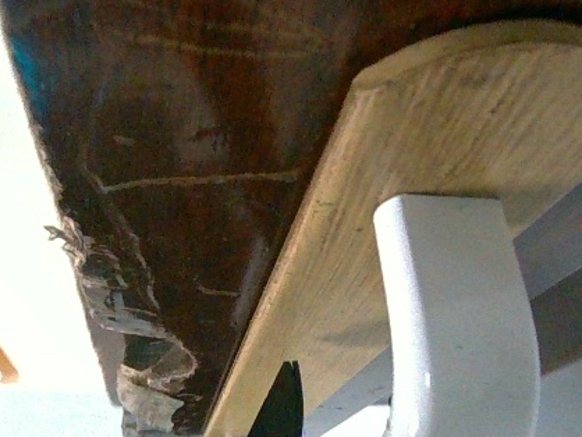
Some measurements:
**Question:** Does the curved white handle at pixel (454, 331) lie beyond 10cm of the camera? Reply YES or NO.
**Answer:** NO

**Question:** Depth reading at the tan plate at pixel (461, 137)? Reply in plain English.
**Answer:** The distance between the lens and the tan plate at pixel (461, 137) is 5.4cm.

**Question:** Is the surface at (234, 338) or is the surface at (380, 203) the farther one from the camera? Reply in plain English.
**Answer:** Between the surface at (234, 338) and the surface at (380, 203), the object deeper in the scene is the surface at (234, 338).

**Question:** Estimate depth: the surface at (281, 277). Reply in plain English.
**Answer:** From the lens, the surface at (281, 277) is about 7.8cm away.

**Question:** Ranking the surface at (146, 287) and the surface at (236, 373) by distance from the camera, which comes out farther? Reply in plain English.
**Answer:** As for the surface at (146, 287) and the surface at (236, 373), the farther away is the surface at (236, 373).

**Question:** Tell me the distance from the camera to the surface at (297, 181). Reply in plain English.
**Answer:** The surface at (297, 181) has a depth from the camera of 6.4cm.

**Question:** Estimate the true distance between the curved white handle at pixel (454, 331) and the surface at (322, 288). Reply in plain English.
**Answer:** The surface at (322, 288) lies at a distance from the curved white handle at pixel (454, 331) of about 2.8cm.

